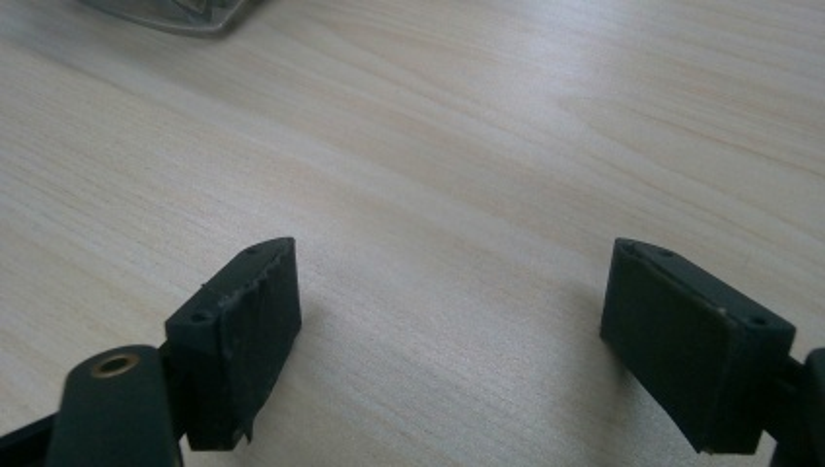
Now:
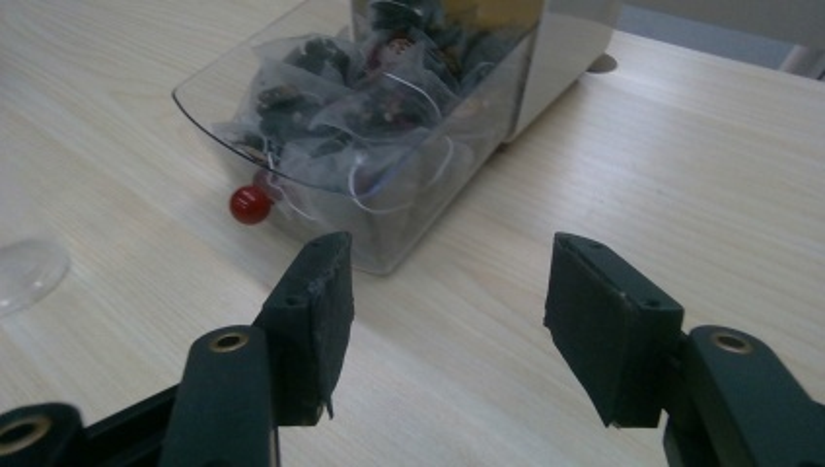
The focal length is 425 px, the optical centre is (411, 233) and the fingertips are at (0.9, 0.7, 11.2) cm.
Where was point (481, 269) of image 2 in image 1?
[345, 20]
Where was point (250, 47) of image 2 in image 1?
out of view
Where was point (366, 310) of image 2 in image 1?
[194, 74]
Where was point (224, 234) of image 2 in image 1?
[12, 17]
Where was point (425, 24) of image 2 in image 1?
out of view
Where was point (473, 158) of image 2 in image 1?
out of view
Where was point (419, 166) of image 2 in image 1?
out of view
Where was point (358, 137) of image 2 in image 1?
out of view
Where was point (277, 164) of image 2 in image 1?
out of view
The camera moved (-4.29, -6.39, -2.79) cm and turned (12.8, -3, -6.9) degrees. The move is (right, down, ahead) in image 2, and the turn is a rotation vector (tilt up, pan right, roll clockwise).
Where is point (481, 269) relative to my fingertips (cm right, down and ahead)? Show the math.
In image 1: (345, 20)
Lens distortion: small
Corrected for the turn = (345, 20) rotated by (-12.8, 3, 6.9) degrees = (390, 125)
Parallax in y = 125 - 269 = -144 px
Pixels from centre = 125 - 233 = -108 px
Depth = (focal length · move down - pixels from centre · move ahead) / parallax = (425 · (-6.39) - (-108) · (-2.79)) / (-144) = (-2715.75 - 301.32) / (-144) = -3017.07 / (-144) = 21.0 cm
Right of the camera = (x - centre x) · depth / focal length = (481 - 411) · 21.0 / 425 = 3.5 cm
Down from the camera = (y - centre y) · depth / focal length = (269 - 233) · 21.0 / 425 = 1.8 cm
From the fingertips = (right, down, depth) - fingertips = (3.5, 1.8, 21.0) - (0.9, 0.7, 11.2) = (2.6, 1.1, 9.8) cm
Would closing now pinch that exact spot? no
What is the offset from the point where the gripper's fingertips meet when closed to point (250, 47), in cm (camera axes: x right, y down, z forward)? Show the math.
In image 1: out of view, so can't triangulate
Estimated depth ≈ 21.4 cm
Right of the camera = (x - centre x) · depth / focal length = (250 - 411) · 21.4 / 425 = -8.1 cm
Down from the camera = (y - centre y) · depth / focal length = (47 - 233) · 21.4 / 425 = -9.4 cm
From the fingertips = (right, down, depth) - fingertips = (-8.1, -9.4, 21.4) - (0.9, 0.7, 11.2) = (-9.0, -10.1, 10.2) cm
Would closing now pinch that exact spot? no
